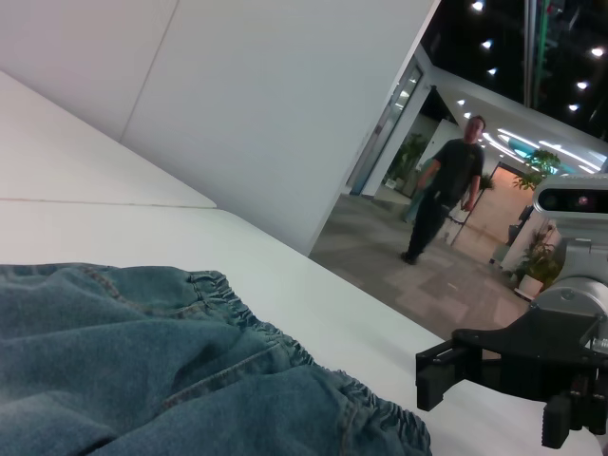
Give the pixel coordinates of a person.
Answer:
[446,190]

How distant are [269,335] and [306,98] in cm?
57.4

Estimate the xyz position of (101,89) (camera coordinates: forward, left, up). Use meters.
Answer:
(1.033, 0.348, 0.251)

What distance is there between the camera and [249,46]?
948mm

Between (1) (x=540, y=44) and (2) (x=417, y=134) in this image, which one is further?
(2) (x=417, y=134)

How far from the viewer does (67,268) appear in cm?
39.7

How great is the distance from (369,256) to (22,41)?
3.133m

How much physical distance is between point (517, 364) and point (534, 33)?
5174 millimetres

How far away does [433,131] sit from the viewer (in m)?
6.158

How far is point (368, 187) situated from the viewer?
20.809 ft

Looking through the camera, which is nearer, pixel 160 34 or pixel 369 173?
pixel 160 34

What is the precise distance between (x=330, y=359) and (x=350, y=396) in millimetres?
109

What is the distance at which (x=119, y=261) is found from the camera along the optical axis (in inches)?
19.92

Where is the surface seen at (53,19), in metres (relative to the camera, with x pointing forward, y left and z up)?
(1.050, 0.438, 0.382)

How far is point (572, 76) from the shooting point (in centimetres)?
520.6

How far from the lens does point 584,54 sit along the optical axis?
4798mm

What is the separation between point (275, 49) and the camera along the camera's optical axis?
36.80 inches

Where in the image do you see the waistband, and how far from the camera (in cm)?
(237,318), 45.7 cm

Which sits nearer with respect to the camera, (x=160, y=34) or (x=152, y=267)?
(x=152, y=267)
